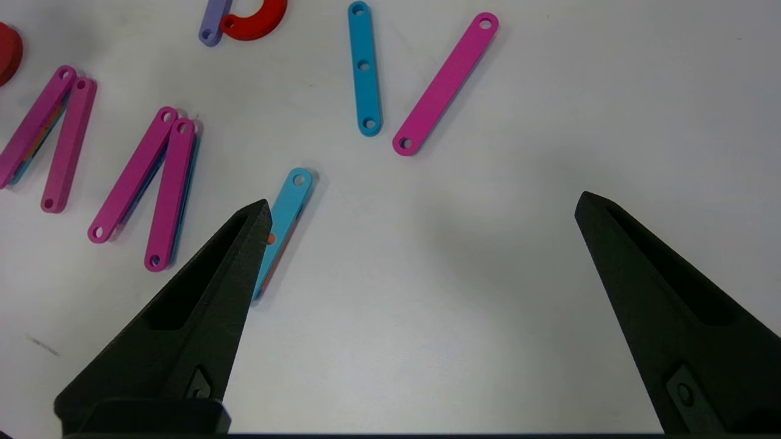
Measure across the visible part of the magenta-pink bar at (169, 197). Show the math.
Actual size ≈ 12.8 cm
Edge pixels: (155, 271), (186, 118)
Size in pixels = √((186 − 155)² + (271 − 118)²) = 156 px
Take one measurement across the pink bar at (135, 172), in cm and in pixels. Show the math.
Actual size ≈ 12.9 cm
Edge pixels: (94, 242), (173, 109)
Size in pixels = √((173 − 94)² + (242 − 109)²) = 155 px
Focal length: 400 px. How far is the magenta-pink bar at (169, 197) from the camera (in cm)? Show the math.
Depth = focal length × actual size ÷ size in pixels = 400 × 12.8 ÷ 156 = 32.8 cm
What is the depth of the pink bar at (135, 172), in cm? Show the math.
Depth = focal length × actual size ÷ size in pixels = 400 × 12.9 ÷ 155 = 33.3 cm
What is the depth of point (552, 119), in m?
0.296
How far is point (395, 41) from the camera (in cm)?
32.6
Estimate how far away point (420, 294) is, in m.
0.289
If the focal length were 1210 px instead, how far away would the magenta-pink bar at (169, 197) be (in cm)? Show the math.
Depth = focal length × actual size ÷ size in pixels = 1210 × 12.8 ÷ 156 = 99.3 cm
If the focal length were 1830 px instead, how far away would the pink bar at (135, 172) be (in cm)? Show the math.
Depth = focal length × actual size ÷ size in pixels = 1830 × 12.9 ÷ 155 = 152.3 cm
